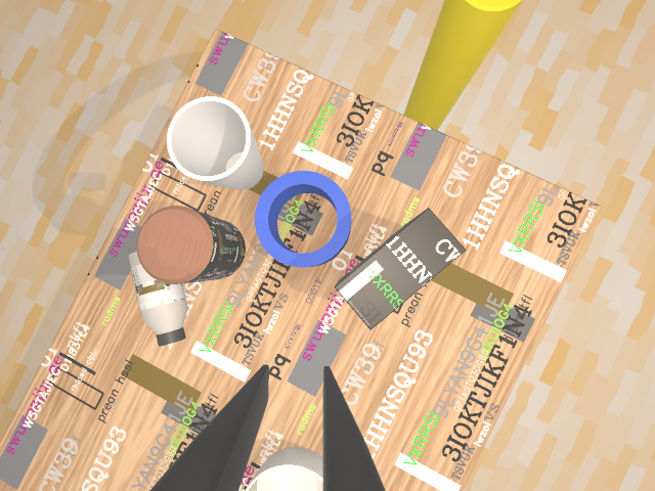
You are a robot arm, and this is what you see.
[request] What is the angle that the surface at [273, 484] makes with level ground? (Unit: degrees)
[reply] Around 0°
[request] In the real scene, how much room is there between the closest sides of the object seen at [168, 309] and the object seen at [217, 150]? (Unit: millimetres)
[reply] Around 93 mm
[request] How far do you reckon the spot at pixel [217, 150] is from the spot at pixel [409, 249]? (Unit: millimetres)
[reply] Around 258 mm
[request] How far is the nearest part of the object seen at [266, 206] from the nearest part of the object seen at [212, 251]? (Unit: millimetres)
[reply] Around 27 mm
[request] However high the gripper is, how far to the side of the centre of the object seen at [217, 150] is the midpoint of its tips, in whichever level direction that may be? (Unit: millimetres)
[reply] Around 203 mm
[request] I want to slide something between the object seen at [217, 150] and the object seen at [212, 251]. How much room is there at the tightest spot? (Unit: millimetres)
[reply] Around 28 mm
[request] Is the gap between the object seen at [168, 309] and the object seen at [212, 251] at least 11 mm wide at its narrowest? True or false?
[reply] False
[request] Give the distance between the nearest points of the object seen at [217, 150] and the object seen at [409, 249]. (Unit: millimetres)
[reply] Around 141 mm
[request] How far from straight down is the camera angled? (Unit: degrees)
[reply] Around 5°
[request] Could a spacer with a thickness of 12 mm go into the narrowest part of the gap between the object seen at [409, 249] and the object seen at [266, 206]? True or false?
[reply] True
